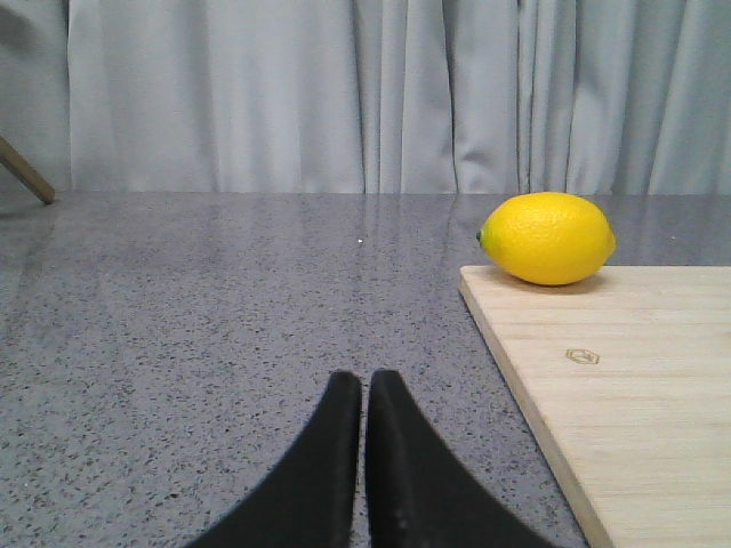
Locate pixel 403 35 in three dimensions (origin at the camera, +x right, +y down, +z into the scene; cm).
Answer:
(4.4, -25.4, 66.8)

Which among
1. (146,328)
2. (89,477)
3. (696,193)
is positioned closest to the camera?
(89,477)

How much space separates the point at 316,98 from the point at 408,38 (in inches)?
5.16

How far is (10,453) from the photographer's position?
0.252 metres

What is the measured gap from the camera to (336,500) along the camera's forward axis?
0.230 feet

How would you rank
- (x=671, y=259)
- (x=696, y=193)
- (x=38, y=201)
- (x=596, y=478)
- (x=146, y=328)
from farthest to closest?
(x=696, y=193)
(x=38, y=201)
(x=671, y=259)
(x=146, y=328)
(x=596, y=478)

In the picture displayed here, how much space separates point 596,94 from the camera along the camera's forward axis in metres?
0.717

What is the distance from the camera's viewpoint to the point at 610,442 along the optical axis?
0.237 meters

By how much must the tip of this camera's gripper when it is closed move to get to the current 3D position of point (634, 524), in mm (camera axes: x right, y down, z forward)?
(93, 61, 80)

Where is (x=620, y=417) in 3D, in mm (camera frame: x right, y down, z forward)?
(114, 74, 254)

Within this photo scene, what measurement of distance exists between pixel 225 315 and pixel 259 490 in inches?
12.81

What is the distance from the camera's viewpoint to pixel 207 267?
1.550 feet

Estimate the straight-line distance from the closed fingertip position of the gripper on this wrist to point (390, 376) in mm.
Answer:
11

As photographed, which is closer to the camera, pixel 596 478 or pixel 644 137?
pixel 596 478

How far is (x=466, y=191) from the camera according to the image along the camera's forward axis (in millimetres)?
749

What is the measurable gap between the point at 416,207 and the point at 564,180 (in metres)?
0.228

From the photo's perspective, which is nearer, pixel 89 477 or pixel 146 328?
pixel 89 477

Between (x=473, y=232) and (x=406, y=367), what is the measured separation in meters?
0.281

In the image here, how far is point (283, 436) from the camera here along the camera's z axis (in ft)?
0.874

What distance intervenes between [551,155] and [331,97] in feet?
0.968

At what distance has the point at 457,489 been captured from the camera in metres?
0.074

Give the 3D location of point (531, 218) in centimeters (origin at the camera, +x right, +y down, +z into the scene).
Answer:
(10.9, -2.2, 37.3)

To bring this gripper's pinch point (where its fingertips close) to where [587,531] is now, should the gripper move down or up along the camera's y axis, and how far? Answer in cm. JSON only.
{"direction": "down", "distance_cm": 6.9}

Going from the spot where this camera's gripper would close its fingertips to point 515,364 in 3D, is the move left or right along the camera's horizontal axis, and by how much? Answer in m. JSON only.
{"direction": "right", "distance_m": 0.078}

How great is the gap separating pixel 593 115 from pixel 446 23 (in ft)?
0.728

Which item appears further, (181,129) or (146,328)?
(181,129)

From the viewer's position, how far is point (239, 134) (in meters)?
0.713
